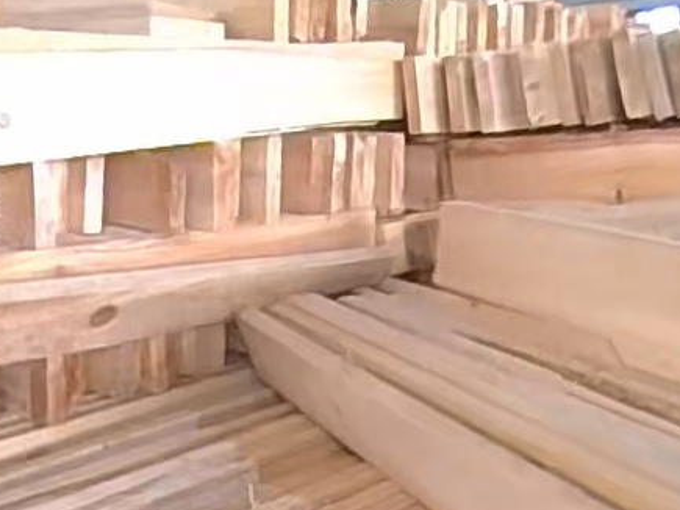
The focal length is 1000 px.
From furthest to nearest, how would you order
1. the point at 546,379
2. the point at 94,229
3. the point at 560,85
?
the point at 560,85 → the point at 94,229 → the point at 546,379

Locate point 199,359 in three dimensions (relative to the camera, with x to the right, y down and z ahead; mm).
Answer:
(-97, 72, 690)

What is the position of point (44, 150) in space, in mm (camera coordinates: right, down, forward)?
(-169, -60, 568)

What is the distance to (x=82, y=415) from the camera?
627 mm

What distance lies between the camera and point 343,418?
0.55 m

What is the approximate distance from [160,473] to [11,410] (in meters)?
0.13

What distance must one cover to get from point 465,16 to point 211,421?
0.49 meters

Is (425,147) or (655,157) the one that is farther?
(425,147)

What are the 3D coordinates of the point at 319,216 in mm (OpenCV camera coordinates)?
(-16, -29, 758)

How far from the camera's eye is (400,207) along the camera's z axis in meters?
0.87

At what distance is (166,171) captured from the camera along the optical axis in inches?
25.72

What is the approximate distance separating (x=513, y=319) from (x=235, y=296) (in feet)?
0.59

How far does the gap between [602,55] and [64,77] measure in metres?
0.38

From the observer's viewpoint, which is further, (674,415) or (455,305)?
(455,305)

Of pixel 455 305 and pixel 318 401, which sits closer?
pixel 318 401

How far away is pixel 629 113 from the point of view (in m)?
0.71

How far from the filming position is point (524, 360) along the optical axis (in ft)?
1.77

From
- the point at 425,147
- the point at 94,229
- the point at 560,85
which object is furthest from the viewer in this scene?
the point at 425,147

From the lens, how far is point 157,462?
1.829 ft

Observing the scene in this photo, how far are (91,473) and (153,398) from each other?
124mm

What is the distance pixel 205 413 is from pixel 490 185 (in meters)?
0.33

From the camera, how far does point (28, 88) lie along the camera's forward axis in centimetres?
54.7

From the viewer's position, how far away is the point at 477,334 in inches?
23.35
